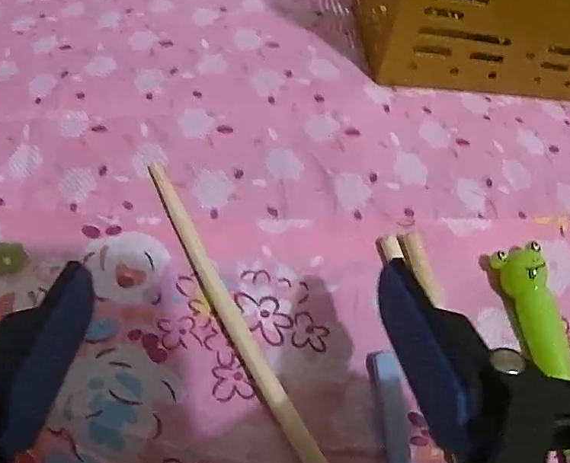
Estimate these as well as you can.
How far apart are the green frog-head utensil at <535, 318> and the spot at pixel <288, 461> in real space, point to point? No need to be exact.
4 inches
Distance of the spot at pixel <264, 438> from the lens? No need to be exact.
5 inches
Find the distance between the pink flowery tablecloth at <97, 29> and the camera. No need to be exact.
9 inches
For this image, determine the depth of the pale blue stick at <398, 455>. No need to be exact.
5 inches
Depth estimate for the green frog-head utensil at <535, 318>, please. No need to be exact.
6 inches
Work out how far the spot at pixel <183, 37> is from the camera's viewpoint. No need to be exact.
9 inches
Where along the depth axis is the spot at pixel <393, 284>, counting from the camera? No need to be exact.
4 inches
